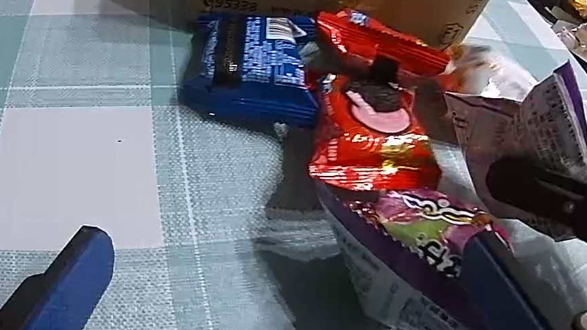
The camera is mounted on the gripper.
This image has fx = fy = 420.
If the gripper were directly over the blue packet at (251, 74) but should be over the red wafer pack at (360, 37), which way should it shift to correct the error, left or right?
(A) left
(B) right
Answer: B
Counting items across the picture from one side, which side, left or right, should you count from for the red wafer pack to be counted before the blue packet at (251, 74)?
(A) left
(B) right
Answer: B
